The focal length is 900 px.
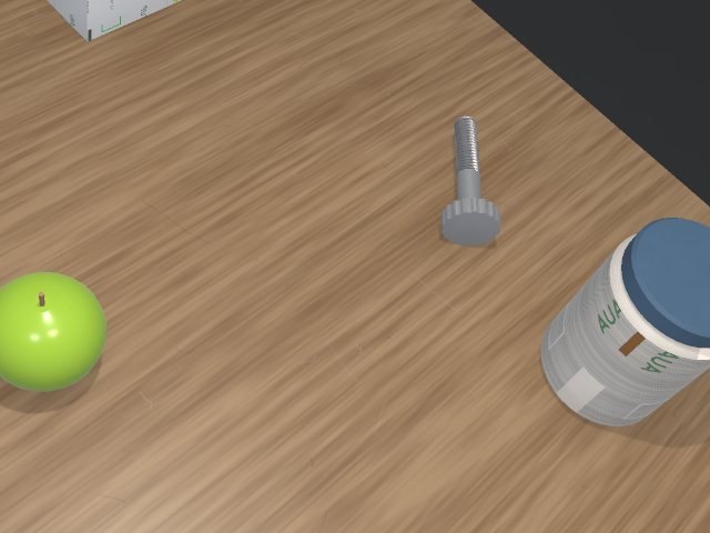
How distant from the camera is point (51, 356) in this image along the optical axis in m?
0.440

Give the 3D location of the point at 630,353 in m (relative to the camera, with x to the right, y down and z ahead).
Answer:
(0.148, 0.047, 0.485)

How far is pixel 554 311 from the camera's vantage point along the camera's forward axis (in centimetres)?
58.9

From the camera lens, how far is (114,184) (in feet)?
1.831

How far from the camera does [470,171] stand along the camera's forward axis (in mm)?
600

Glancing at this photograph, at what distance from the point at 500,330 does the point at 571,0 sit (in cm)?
158.6

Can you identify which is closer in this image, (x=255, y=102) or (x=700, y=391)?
(x=700, y=391)

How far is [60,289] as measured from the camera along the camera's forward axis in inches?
17.76

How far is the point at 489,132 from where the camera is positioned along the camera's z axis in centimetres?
66.2

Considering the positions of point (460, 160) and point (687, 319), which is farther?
point (460, 160)

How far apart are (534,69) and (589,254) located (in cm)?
17.3

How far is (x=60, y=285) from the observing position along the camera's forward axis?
453 millimetres

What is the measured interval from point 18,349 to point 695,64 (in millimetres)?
1837

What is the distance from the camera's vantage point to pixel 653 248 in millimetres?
479

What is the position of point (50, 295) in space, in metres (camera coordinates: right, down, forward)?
(-0.151, 0.015, 0.446)

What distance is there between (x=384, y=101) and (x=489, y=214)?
0.443ft

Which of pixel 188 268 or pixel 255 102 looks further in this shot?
pixel 255 102

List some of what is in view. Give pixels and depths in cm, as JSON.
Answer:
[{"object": "jar", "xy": [635, 327], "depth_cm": 47.3}, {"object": "bolt", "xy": [469, 210], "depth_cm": 57.0}]
